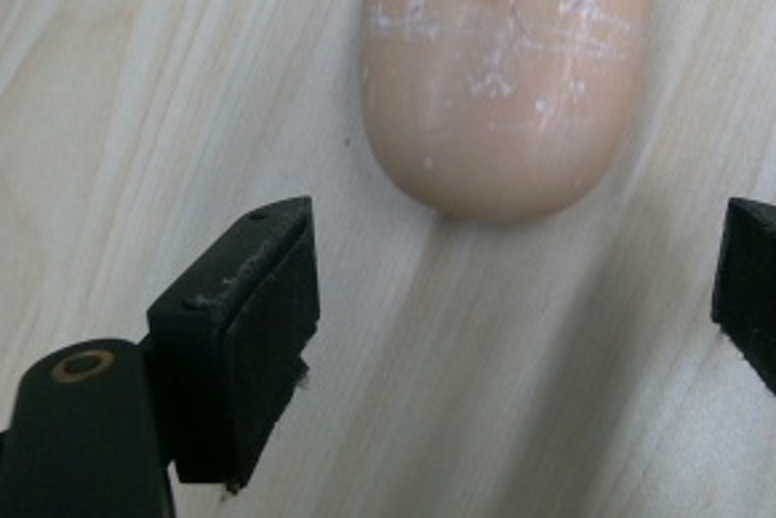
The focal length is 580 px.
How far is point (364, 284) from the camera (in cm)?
13.6
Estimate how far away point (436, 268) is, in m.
0.134
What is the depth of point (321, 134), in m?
0.139
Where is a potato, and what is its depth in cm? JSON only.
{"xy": [502, 38], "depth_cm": 10.7}
